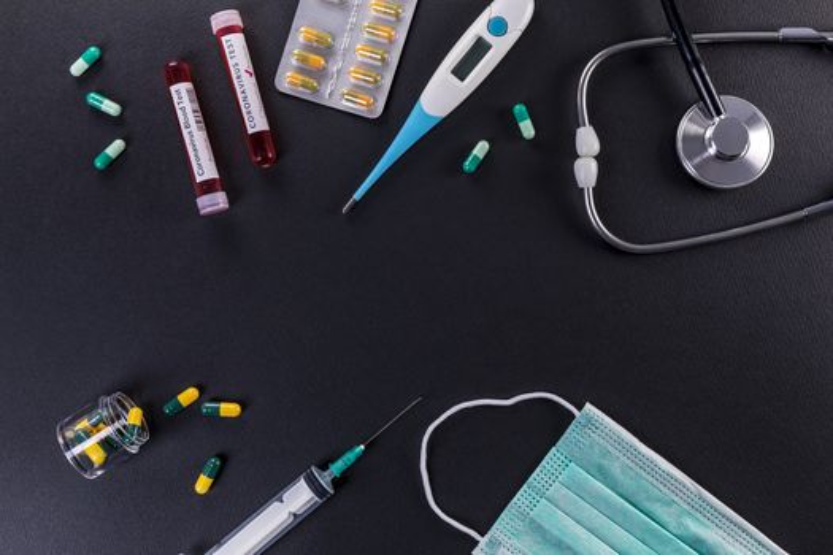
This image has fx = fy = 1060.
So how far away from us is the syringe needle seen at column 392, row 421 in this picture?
Roughly 50.7 centimeters
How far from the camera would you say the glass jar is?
Roughly 51.1 centimeters
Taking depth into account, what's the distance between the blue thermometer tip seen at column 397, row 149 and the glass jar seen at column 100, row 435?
Roughly 19.8 centimeters
